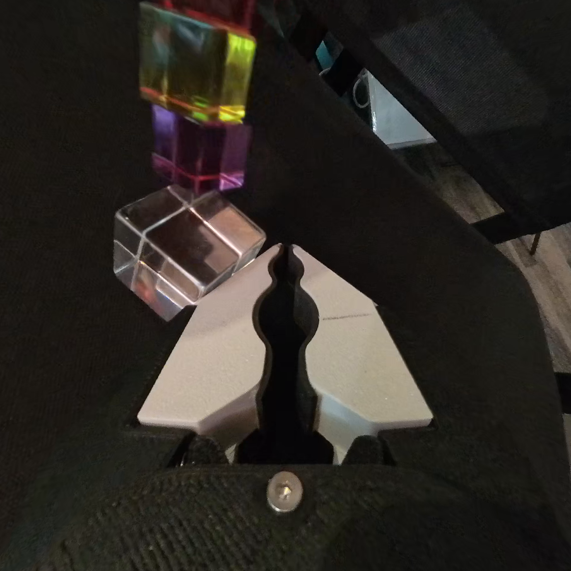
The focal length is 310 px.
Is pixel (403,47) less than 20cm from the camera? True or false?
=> false
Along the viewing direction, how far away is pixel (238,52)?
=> ~8.2cm
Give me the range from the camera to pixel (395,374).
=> ~7.5cm
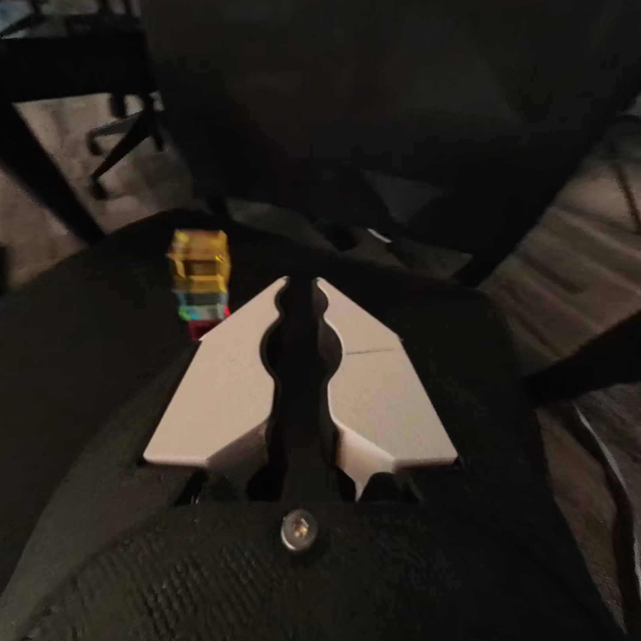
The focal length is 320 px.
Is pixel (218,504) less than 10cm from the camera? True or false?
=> true
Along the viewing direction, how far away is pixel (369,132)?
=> ~33.7cm
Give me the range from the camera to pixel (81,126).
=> ~154.0cm
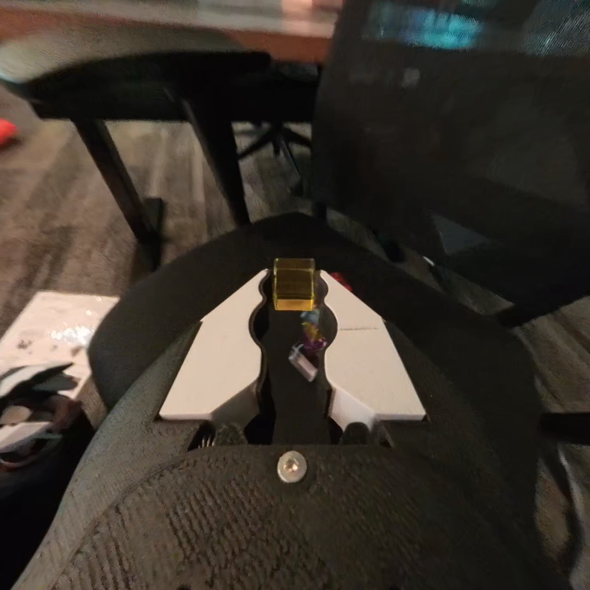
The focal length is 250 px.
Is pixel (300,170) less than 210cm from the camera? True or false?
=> true
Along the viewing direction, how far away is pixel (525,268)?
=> ~35.5cm
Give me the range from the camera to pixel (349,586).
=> ~3.7cm
